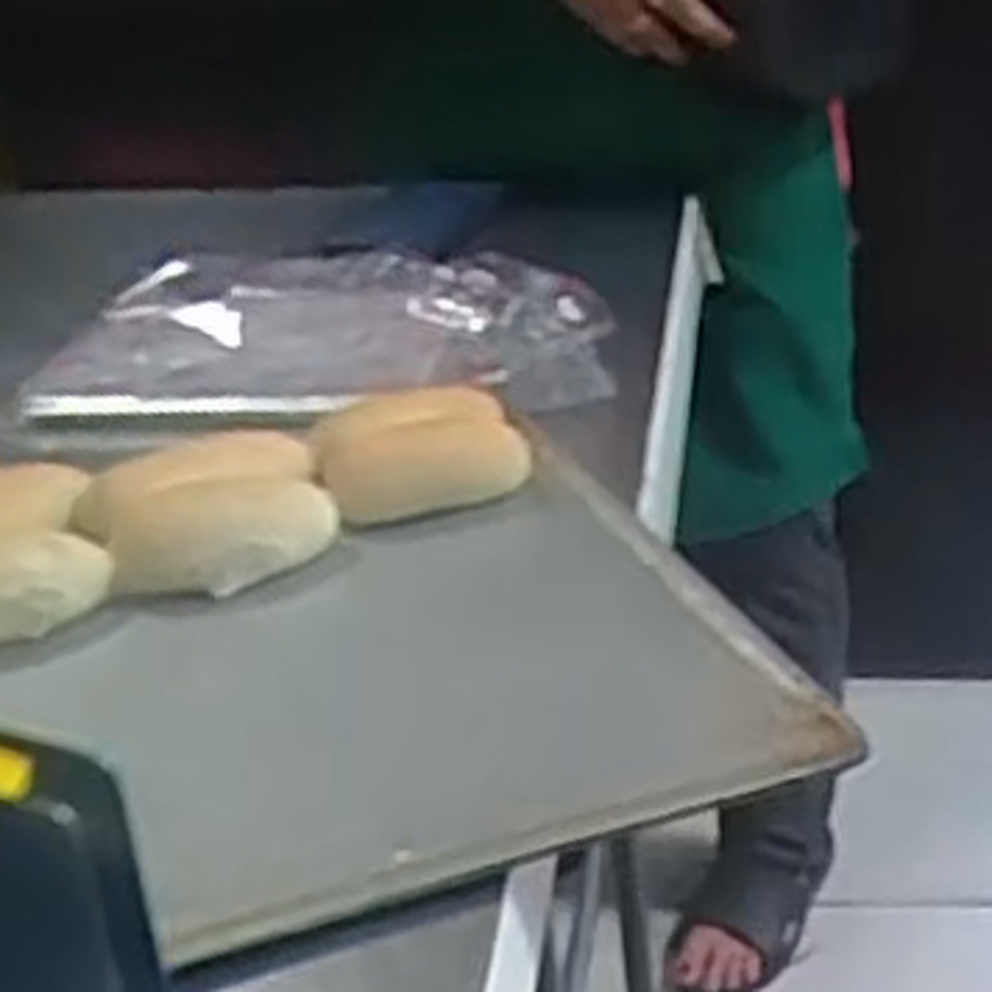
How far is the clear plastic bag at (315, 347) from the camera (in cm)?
88.4
